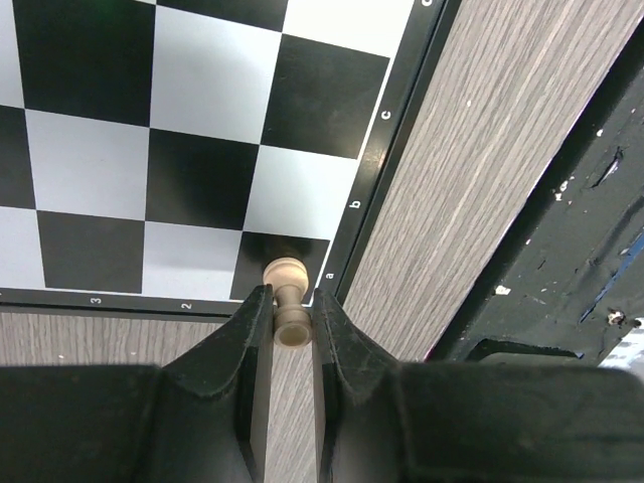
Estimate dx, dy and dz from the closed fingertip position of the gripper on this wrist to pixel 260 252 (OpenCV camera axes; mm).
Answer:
(-10, -15, 5)

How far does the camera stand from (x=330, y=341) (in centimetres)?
9.5

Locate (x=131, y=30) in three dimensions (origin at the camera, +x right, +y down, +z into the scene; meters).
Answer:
(-0.047, -0.052, 0.105)

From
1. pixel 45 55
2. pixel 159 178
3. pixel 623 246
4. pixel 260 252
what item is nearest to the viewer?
pixel 45 55

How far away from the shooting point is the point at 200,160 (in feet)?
0.422

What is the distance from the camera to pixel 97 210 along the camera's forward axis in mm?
131

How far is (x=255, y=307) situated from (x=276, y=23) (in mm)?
75

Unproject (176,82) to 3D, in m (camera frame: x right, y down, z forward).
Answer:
(-0.039, -0.043, 0.114)

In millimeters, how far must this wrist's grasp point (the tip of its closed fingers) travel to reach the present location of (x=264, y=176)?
42

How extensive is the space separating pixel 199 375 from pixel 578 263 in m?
0.203

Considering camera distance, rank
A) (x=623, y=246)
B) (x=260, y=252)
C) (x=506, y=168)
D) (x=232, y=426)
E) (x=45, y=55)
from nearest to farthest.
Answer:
(x=232, y=426) < (x=45, y=55) < (x=260, y=252) < (x=506, y=168) < (x=623, y=246)

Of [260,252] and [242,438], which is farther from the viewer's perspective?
[260,252]

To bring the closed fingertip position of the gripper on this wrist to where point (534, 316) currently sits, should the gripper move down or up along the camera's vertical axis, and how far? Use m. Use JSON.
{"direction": "down", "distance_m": 0.021}

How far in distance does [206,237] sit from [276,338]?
4.1cm

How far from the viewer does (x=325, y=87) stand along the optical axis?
12.4 centimetres

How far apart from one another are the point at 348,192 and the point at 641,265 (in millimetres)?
169

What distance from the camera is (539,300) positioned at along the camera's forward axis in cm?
22.6

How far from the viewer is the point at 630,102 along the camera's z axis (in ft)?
0.555

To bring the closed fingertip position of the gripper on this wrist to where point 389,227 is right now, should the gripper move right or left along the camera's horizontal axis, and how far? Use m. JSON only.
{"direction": "right", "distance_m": 0.039}

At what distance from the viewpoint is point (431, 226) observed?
7.27 inches

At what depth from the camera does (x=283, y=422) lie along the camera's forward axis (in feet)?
0.809

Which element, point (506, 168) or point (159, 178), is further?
point (506, 168)

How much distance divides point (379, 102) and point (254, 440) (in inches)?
3.86

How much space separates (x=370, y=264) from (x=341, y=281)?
0.025 meters

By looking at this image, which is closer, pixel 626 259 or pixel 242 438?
pixel 242 438

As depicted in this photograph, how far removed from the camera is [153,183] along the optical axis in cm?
13.0

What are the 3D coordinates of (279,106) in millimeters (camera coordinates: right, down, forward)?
(-12, -39, 124)
